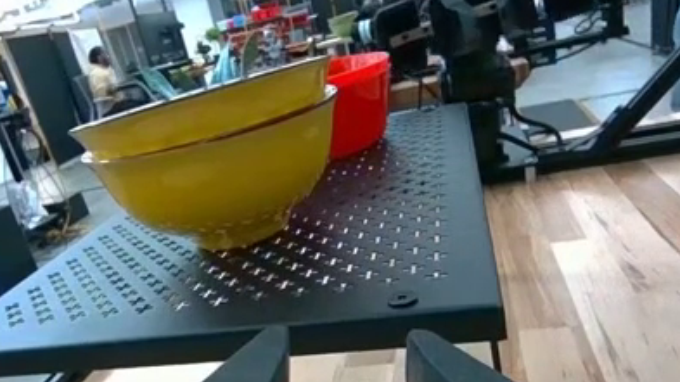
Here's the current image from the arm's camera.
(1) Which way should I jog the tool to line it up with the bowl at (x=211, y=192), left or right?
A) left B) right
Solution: A) left
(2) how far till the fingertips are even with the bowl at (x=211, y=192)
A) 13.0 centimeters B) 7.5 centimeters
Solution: A) 13.0 centimeters
